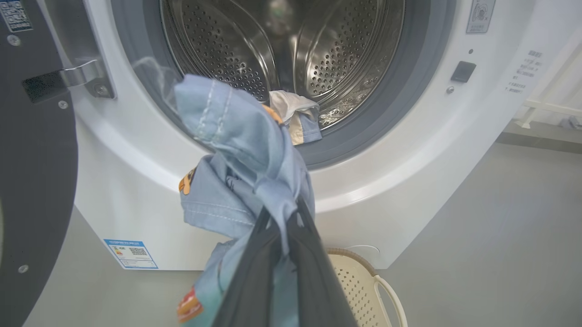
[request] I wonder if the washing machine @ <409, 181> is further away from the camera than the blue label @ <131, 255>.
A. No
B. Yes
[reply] A.
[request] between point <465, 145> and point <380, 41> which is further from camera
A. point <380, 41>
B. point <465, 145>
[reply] A.
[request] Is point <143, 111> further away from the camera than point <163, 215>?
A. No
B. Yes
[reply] A.
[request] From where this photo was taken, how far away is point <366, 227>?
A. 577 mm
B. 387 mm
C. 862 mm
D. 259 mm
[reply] B.
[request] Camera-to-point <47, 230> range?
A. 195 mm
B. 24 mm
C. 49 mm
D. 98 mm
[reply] A.
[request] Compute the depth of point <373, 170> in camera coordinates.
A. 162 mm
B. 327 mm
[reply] B.
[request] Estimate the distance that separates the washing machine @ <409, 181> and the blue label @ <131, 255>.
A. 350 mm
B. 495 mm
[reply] B.
